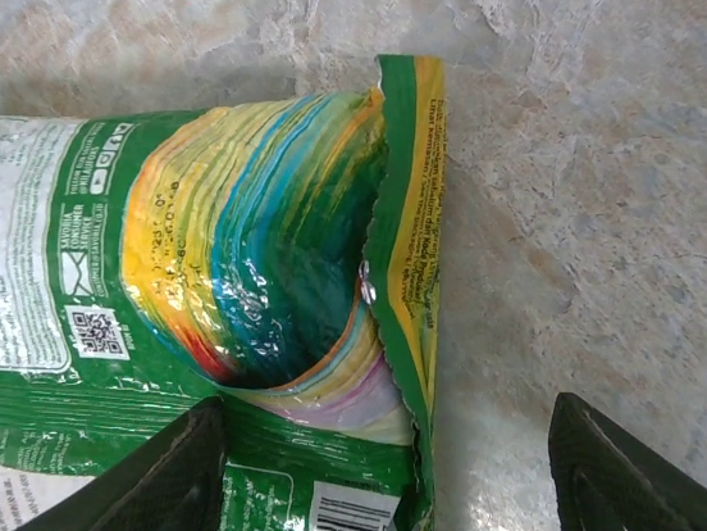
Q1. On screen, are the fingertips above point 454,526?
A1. Yes

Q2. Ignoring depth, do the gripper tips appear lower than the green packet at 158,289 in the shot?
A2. Yes

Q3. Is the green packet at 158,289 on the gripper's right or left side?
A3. Left

